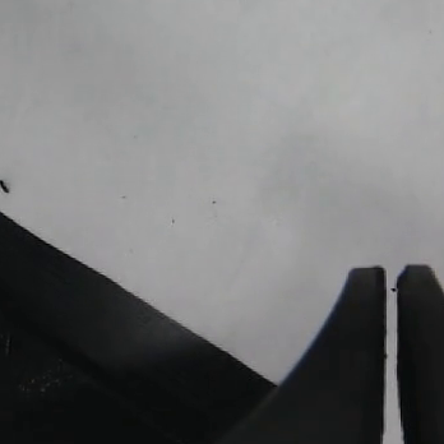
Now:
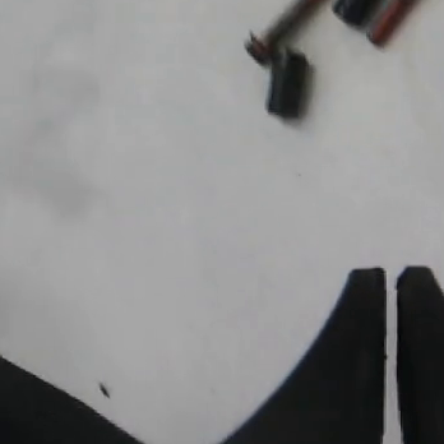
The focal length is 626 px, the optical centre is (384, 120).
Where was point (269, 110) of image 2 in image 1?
out of view
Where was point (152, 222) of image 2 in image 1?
[76, 29]
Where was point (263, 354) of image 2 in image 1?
[186, 177]
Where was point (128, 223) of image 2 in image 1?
[48, 27]
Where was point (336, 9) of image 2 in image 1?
out of view
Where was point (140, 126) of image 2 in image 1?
out of view
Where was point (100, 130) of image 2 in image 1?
out of view
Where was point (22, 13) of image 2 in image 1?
out of view
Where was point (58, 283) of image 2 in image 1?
out of view
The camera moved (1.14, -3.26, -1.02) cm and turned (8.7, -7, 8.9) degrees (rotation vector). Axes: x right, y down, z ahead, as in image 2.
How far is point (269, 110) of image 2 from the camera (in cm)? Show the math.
Same point in image 1: out of view, so can't triangulate
Depth by eye: about 34.5 cm
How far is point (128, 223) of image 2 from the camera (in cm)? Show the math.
Same point in image 1: (48, 27)
Lens distortion: small
Without the rotation = (48, 27) rotated by (-8.7, 7, -8.9) degrees = (140, 169)
Parallax in y = 169 - 223 = -54 px
Pixels from centre = 169 - 120 = 49 px
Depth = (focal length * move down - pixels from centre * move ahead) / parallax = (626 * (-3.26) - 49 * (-1.02)) / (-54) = (-2040.76 - (-49.98)) / (-54) = -1990.78 / (-54) = 36.9 cm
